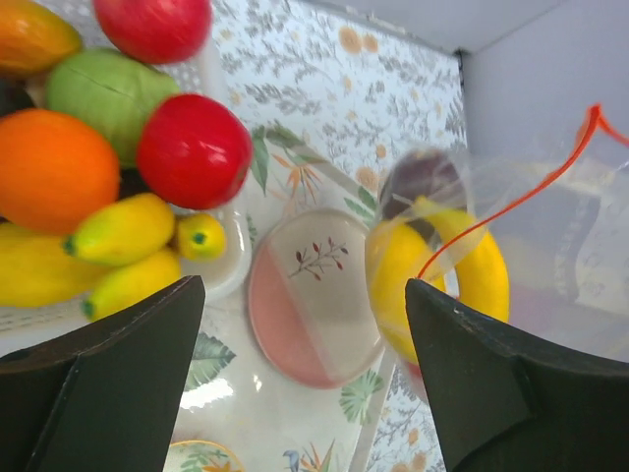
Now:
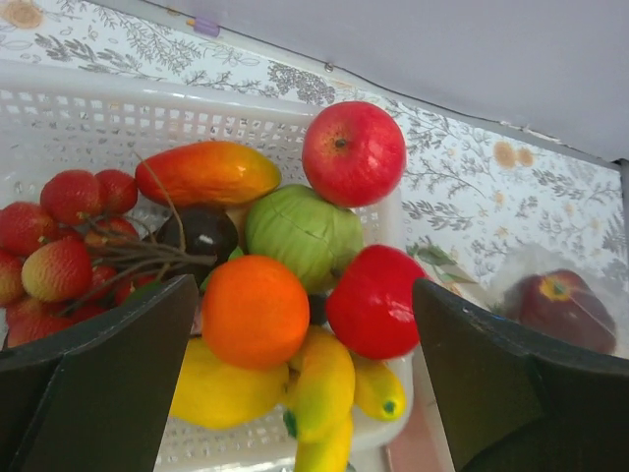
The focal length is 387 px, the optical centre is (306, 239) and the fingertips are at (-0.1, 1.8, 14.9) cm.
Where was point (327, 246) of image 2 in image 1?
[134, 102]
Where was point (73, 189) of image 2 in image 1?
out of view
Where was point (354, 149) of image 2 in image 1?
out of view
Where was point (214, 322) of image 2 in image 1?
out of view
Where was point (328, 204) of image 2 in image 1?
[133, 60]
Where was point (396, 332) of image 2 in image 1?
[211, 175]
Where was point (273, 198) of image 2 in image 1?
[71, 59]
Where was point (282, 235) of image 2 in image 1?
[78, 93]
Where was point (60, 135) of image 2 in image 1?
out of view
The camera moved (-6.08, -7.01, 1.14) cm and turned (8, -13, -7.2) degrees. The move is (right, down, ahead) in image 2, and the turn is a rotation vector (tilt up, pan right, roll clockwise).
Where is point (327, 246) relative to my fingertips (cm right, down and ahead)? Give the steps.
Same point in image 1: (134, 102)
Lens distortion: small
Without the rotation = (134, 102) rotated by (-8, 13, 7.2) degrees = (248, 154)
Disparity in y = 154 - 246 = -92 px
Pixels from centre = 154 - 239 = -85 px
Depth = (focal length * move down - pixels from centre * move ahead) / disparity = (387 * (-7.01) - (-85) * 1.14) / (-92) = (-2712.87 - (-96.9)) / (-92) = -2615.97 / (-92) = 28.4 cm
Right of the camera = (x - centre x) * depth / focal length = (327 - 306) * 28.4 / 387 = 1.5 cm
Down from the camera = (y - centre y) * depth / focal length = (246 - 239) * 28.4 / 387 = 0.5 cm
Offset = (right, down, depth) - fingertips = (1.5, 0.5, 28.4) - (-0.1, 1.8, 14.9) = (1.6, -1.3, 13.5) cm
Between the fingers? no
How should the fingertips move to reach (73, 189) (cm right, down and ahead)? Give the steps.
Same point in image 1: out of view, so can't triangulate
Depth by eye ≈ 25.6 cm
Right of the camera ≈ -15.7 cm
Down from the camera ≈ -3.4 cm
Offset = (right, down, depth) - fingertips = (-15.7, -3.4, 25.6) - (-0.1, 1.8, 14.9) = (-15.6, -5.2, 10.7) cm
Between the fingers? no
